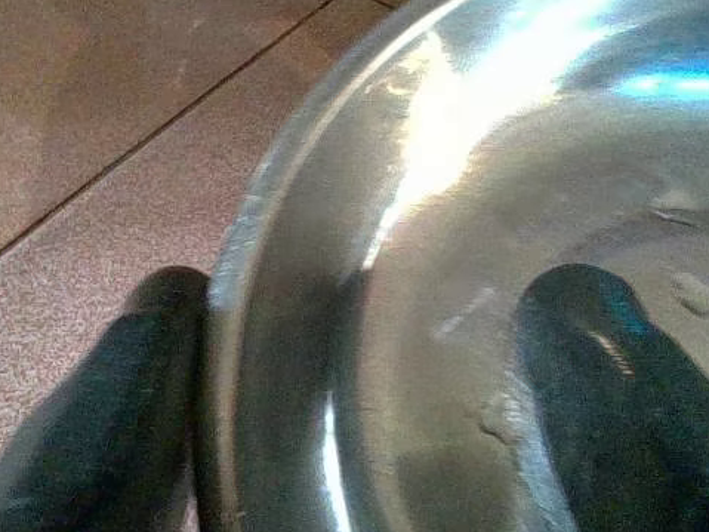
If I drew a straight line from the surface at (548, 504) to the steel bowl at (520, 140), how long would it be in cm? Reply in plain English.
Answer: 7.5 cm
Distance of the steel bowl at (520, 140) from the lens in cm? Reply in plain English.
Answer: 13.2 cm.
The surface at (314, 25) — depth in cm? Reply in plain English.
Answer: The camera is 20.4 cm from the surface at (314, 25).
